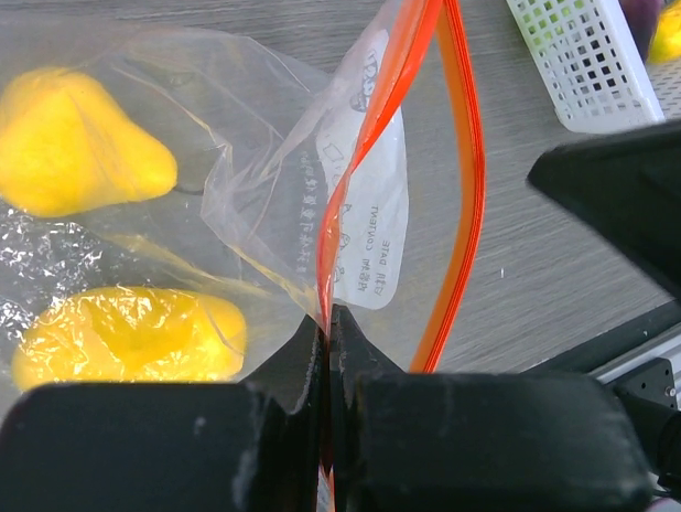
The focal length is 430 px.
camera distance difference pixel 586,304 vs pixel 665,473 (millimetres): 72
camera distance difference pixel 8,49 vs pixel 637,249 (millimetres): 107
camera distance difference pixel 176,150 vs pixel 478,500 (millimetres): 238
distance from camera to pixel 258,108 (millimetres): 289
